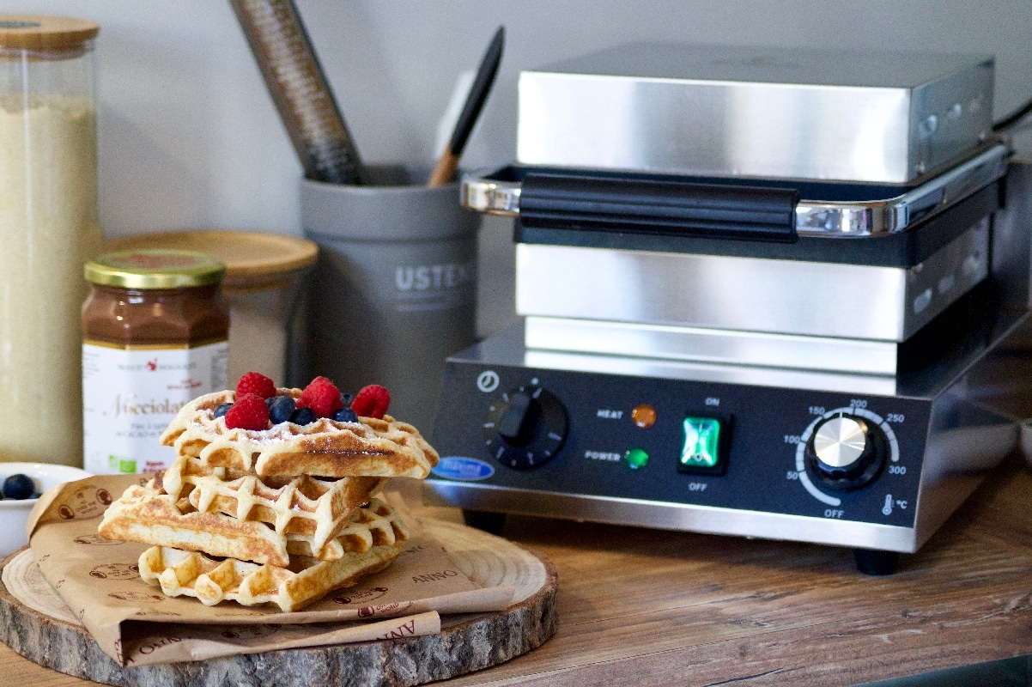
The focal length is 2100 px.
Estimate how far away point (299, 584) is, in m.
0.86
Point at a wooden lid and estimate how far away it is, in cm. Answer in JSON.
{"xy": [234, 252], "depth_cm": 116.7}
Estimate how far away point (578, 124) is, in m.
1.03
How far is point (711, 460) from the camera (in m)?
0.98
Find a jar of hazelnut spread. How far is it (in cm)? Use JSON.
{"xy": [147, 351], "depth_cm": 102.3}
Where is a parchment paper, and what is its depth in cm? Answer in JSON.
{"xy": [229, 623], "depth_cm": 86.6}
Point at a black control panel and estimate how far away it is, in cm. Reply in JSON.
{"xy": [683, 442], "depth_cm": 99.1}
